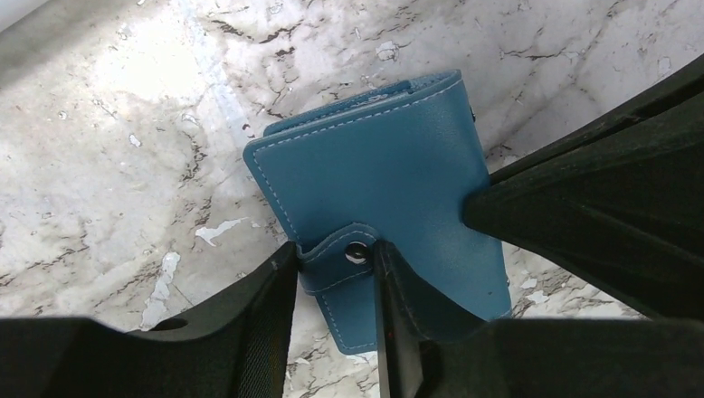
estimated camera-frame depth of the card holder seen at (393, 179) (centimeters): 13.2
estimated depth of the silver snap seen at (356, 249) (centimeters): 14.1
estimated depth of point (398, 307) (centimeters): 8.5
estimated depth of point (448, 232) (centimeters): 14.0
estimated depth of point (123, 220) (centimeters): 15.0
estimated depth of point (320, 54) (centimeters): 14.6
